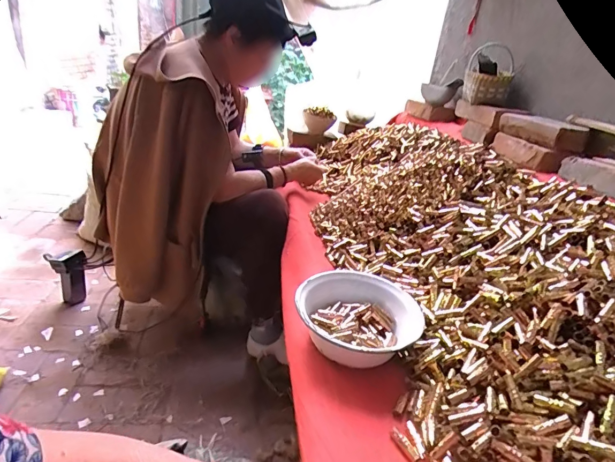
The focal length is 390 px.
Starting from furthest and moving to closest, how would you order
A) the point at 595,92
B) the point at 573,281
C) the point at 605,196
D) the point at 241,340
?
the point at 241,340 > the point at 595,92 > the point at 605,196 > the point at 573,281

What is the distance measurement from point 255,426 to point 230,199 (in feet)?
1.878

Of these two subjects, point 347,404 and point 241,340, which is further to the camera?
point 241,340

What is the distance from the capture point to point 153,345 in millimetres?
1112

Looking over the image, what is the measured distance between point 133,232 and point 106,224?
16.9 centimetres

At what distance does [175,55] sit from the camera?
1004 millimetres

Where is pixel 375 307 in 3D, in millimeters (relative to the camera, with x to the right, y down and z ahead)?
(105, 119, 609)

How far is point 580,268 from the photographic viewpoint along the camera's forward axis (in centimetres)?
56.9

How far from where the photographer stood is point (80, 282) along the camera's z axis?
122.6cm

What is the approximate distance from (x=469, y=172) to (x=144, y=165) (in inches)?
31.47

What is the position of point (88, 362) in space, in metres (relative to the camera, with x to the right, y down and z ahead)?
(-0.596, 0.356, 1.073)

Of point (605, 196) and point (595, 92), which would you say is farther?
point (595, 92)

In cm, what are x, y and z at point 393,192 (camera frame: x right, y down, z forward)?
(20.2, -9.1, 92.3)

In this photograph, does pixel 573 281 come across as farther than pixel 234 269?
No

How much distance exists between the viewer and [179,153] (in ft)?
3.397

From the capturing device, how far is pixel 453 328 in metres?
0.573

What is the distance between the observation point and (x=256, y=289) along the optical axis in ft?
4.102

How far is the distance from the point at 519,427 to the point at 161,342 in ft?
3.094

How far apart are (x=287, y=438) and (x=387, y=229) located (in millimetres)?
564

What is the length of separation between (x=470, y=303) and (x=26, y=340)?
1.192 meters

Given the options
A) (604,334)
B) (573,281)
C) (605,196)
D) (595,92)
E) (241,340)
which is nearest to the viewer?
(604,334)

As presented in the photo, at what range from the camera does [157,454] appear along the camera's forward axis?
0.297 metres

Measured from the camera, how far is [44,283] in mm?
1348
